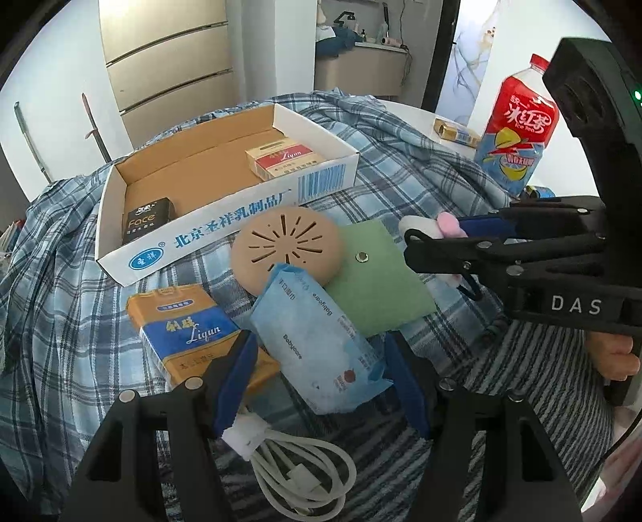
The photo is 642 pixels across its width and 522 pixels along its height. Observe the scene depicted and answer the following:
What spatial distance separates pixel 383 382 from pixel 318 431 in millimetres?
54

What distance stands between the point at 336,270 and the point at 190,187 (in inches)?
7.53

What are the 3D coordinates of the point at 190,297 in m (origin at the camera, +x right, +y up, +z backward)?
(-0.079, -0.016, -0.134)

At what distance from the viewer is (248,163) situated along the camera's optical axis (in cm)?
25.7

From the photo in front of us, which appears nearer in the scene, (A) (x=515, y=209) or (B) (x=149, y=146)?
(A) (x=515, y=209)

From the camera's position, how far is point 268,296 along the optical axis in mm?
131

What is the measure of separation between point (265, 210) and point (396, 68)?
1821 millimetres

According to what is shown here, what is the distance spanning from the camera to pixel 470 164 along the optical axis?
21.5cm

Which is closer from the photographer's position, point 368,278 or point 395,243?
point 368,278

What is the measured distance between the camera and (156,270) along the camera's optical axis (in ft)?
0.556

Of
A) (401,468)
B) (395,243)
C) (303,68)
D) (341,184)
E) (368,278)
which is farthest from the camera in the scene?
(303,68)

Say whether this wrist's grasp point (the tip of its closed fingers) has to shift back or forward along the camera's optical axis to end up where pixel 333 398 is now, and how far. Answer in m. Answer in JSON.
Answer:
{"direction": "back", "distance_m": 0.021}

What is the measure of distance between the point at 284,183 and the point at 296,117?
0.464 ft

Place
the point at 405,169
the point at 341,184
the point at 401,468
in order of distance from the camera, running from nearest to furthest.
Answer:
the point at 401,468, the point at 341,184, the point at 405,169

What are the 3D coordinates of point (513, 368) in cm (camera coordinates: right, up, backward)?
(11.2, -5.7, -10.3)

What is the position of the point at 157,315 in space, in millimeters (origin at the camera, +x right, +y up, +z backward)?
(-89, -24, -111)

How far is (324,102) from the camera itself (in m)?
0.326

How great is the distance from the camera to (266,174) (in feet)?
0.715

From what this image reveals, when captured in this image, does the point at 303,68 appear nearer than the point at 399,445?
No

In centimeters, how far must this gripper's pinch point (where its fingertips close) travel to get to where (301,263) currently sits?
5.2

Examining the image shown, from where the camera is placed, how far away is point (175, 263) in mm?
179

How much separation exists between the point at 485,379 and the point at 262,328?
131 millimetres

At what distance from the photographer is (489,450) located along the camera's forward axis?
0.161 feet

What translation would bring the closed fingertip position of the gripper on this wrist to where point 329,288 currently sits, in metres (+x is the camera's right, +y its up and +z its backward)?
(0.006, 0.023, -0.036)

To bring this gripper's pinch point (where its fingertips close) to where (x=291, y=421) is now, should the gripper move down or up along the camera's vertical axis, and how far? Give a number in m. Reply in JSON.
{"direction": "down", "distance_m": 0.052}

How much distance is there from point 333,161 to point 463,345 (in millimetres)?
179

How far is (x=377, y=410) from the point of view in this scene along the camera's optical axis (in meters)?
0.127
